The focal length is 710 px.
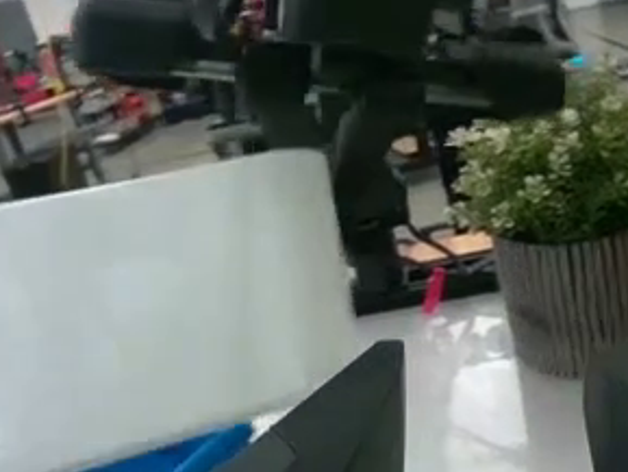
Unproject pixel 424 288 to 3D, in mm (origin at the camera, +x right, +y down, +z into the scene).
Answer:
(115, 53, 713)

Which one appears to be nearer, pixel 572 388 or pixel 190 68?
pixel 190 68

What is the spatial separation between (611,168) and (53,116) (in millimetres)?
4349

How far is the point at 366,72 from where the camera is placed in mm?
262

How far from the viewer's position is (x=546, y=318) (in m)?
0.515

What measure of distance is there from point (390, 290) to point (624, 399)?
0.640 meters

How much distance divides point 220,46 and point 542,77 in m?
0.128

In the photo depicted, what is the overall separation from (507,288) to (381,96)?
319 mm

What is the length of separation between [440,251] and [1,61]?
4.388 meters

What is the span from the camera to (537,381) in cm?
54.0

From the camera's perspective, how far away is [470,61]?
0.274 meters

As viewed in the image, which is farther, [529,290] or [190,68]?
[529,290]

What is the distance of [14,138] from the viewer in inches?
171.57

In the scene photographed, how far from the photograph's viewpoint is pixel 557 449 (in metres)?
0.460

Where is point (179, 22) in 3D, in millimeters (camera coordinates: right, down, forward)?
(-48, -78, 271)

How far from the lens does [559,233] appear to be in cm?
48.5

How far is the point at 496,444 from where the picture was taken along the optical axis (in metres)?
0.483

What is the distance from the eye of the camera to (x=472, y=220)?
520mm

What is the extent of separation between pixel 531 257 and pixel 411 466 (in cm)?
17.3

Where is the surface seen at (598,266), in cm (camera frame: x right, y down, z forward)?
(20.5, 2.2, 48.2)
